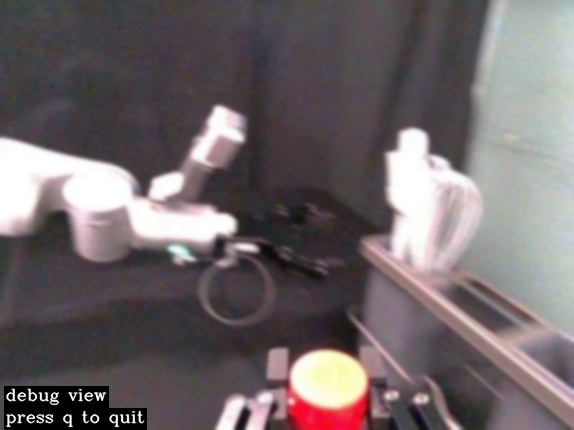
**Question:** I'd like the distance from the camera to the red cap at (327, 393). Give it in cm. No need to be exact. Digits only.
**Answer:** 13

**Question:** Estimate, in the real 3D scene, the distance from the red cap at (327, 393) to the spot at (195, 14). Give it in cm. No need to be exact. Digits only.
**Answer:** 76

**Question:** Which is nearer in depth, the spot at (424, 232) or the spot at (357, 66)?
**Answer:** spot at (424, 232)

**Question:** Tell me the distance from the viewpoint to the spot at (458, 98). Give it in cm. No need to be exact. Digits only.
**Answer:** 91

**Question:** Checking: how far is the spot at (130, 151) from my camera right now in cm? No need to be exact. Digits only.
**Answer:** 83

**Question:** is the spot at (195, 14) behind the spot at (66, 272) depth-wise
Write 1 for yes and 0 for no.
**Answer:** 1

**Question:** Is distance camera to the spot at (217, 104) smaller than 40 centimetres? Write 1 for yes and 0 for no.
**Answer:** 0

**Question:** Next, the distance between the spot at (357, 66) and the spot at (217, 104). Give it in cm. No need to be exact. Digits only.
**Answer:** 30

